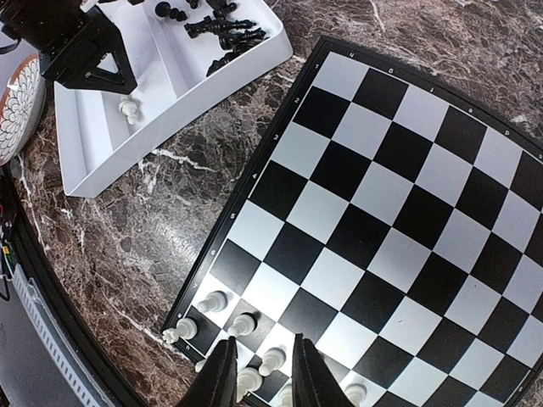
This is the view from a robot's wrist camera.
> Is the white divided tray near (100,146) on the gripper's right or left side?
left
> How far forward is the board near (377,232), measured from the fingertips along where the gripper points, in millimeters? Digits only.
88
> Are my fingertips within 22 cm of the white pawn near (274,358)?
yes
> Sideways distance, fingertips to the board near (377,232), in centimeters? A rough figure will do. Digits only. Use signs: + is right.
7
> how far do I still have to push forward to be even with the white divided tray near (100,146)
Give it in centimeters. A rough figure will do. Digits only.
23
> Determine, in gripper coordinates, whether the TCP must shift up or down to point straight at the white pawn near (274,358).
down
